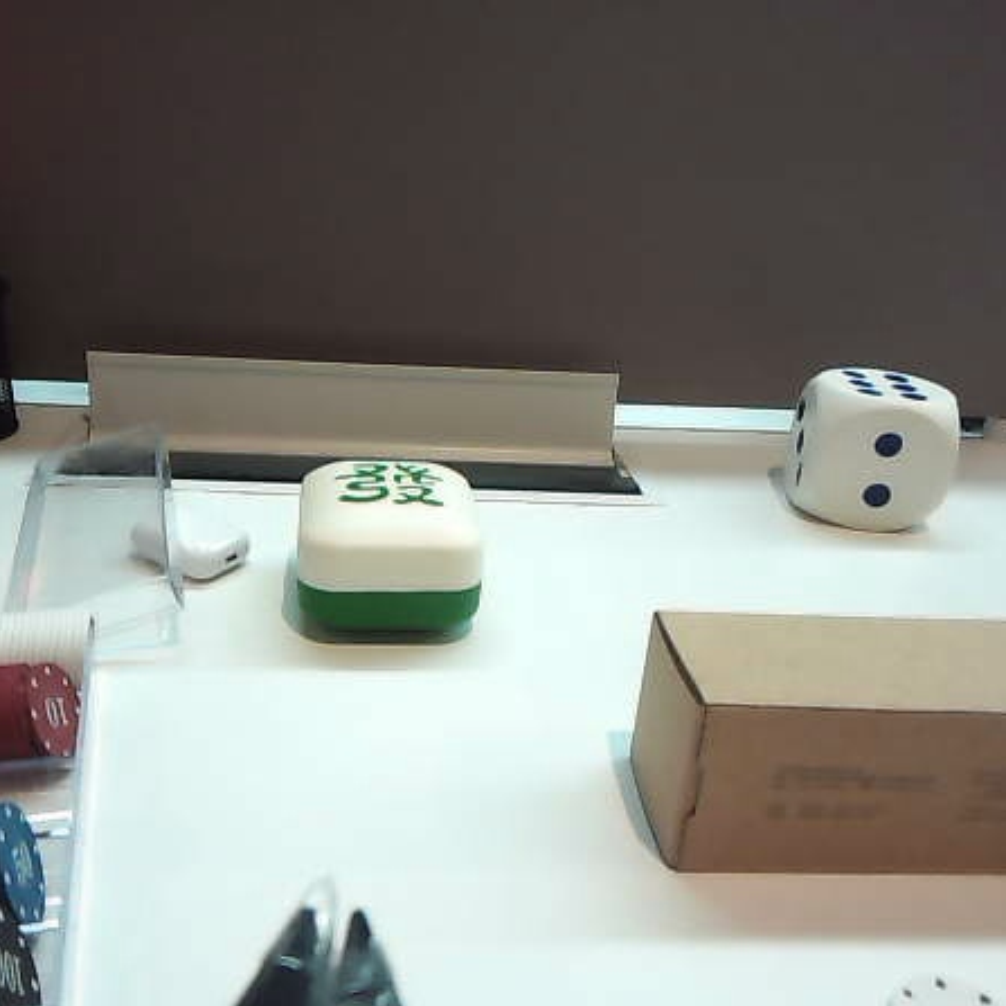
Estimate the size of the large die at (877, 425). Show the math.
Real size ≈ 10.0 cm
Edges: (859, 526), (887, 371)
Size in the image = √((887 - 859)² + (526 - 371)²) = 158 px
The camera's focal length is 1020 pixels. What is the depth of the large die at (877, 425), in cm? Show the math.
Depth = focal length × real size / size in the image = 1020 × 10.0 / 158 = 64.6 cm
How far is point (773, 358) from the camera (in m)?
0.754
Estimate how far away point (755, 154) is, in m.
0.684
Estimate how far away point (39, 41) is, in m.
0.631
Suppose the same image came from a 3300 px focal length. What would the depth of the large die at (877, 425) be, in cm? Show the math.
Depth = focal length × real size / size in the image = 3300 × 10.0 / 158 = 208.9 cm
